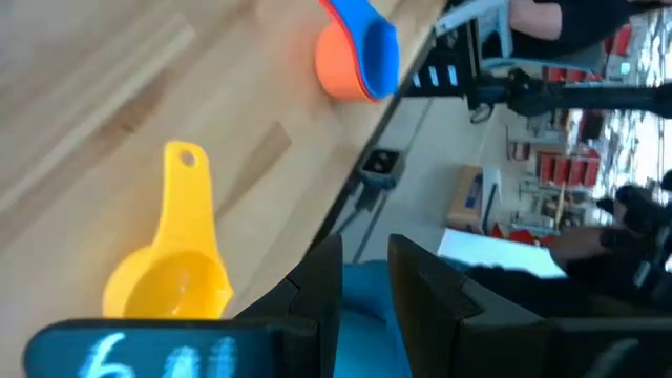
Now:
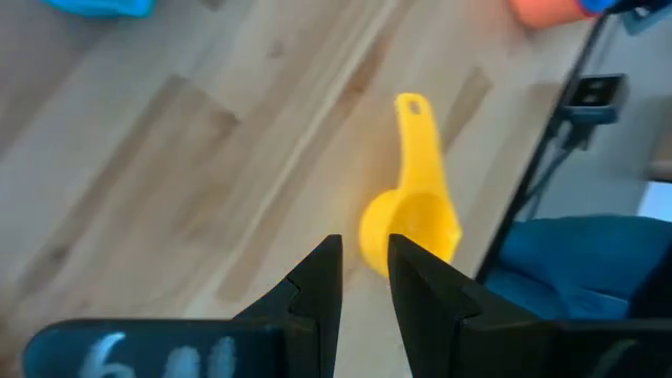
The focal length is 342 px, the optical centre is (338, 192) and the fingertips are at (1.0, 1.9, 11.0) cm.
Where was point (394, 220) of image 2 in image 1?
[143, 279]
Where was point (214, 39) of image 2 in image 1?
out of view
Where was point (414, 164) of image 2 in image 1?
[176, 219]
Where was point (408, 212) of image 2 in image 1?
[171, 271]
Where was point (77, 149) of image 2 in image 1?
out of view
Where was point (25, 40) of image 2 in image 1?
out of view
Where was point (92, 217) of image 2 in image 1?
out of view
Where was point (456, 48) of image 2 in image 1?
[256, 103]
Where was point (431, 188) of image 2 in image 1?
[196, 246]
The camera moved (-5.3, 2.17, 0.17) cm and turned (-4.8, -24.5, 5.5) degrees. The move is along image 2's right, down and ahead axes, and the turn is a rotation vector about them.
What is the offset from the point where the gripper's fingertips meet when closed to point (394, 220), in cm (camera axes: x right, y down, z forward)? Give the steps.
Same point in image 1: (143, 279)
Lens distortion: small
Corrected for the turn = (143, 279) rotated by (4.8, 24.5, -5.5) degrees = (315, 249)
Disparity in x = 315 − 394 = -79 px
Pixels from centre = 315 − 338 = -23 px
Depth = (focal length × move right − pixels from centre × move ahead) / disparity = (342 × (-5.3) − (-23) × 0.17) / (-79) = (-1812.6 − (-3.91)) / (-79) = -1808.69 / (-79) = 22.9 cm
Right of the camera = (x − centre x) × depth / focal length = (394 − 338) × 22.9 / 342 = 3.7 cm
Down from the camera = (y − centre y) × depth / focal length = (220 − 192) × 22.9 / 342 = 1.9 cm
From the fingertips = (right, down, depth) − fingertips = (3.7, 1.9, 22.9) − (1.0, 1.9, 11.0) = (2.7, 0.0, 11.9) cm
Between the fingers? no
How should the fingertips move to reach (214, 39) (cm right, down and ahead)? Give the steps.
Same point in image 1: out of view, so can't triangulate
Depth ≈ 18.9 cm
Right of the camera = (x − centre x) × depth / focal length = (214 − 338) × 18.9 / 342 = -6.9 cm
Down from the camera = (y − centre y) × depth / focal length = (39 − 192) × 18.9 / 342 = -8.5 cm
From the fingertips = (right, down, depth) − fingertips = (-6.9, -8.5, 18.9) − (1.0, 1.9, 11.0) = (-7.9, -10.4, 7.9) cm
Between the fingers? no
